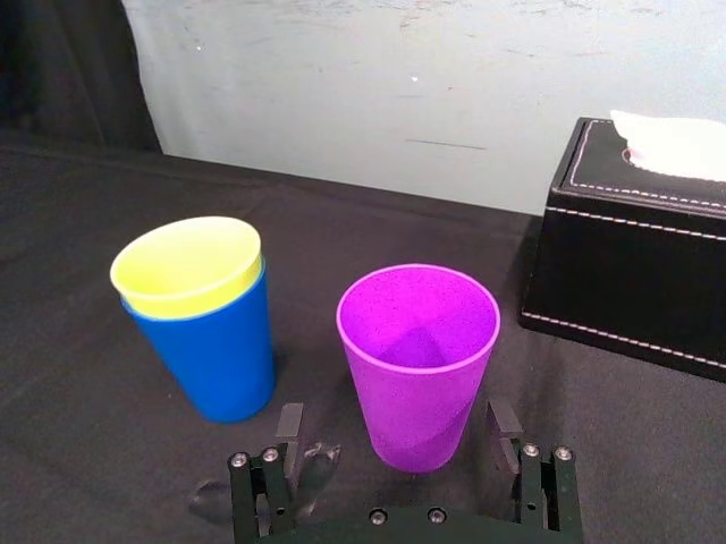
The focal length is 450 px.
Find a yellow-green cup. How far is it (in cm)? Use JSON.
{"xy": [187, 266], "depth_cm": 22.7}
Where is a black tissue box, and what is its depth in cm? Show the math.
Position in the image: (629, 274)
Edges: (619, 351), (667, 175)
Size in the image = sqrt((667 - 619)^2 + (351 - 175)^2) = 182 px
True size: about 10.1 cm
Distance from the camera = focal length * true size / size in the image = 450 * 10.1 / 182 = 25.0 cm
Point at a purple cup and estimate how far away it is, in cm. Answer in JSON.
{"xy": [416, 323], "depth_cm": 21.7}
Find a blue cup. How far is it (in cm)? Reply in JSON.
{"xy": [216, 351], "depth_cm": 19.4}
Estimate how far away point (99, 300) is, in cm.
32.4
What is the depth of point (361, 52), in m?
0.644
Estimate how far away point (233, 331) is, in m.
0.193
